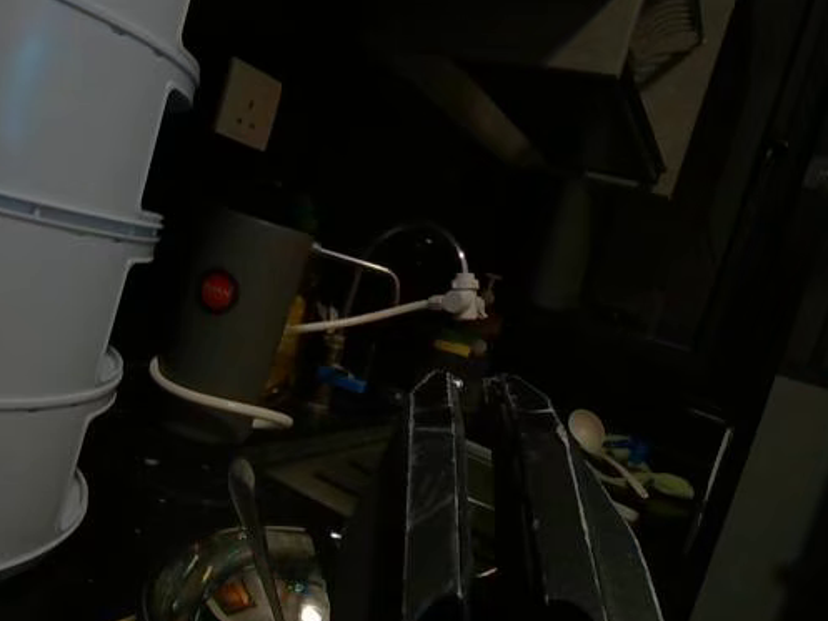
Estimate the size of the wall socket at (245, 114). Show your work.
Physical size ≈ 8.7 cm
Endpoints: (238, 141), (258, 70)
Size in pixels = √((258 − 238)² + (141 − 70)²) = 74 px
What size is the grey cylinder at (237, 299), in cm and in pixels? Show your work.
Physical size ≈ 18.1 cm
Endpoints: (206, 391), (264, 221)
Size in pixels = √((264 − 206)² + (391 − 221)²) = 180 px
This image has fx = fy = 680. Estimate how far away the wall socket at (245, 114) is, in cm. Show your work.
Distance = focal length × physical size ÷ size in pixels = 680 × 8.7 ÷ 74 = 79.9 cm
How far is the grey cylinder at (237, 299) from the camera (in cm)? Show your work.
Distance = focal length × physical size ÷ size in pixels = 680 × 18.1 ÷ 180 = 68.4 cm
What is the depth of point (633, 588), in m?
0.068
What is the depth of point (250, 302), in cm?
68.6
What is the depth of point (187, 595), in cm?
31.0
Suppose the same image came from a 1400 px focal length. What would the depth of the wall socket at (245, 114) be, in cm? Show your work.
Distance = focal length × physical size ÷ size in pixels = 1400 × 8.7 ÷ 74 = 164.6 cm
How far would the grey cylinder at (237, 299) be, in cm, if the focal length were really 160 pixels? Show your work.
Distance = focal length × physical size ÷ size in pixels = 160 × 18.1 ÷ 180 = 16.1 cm
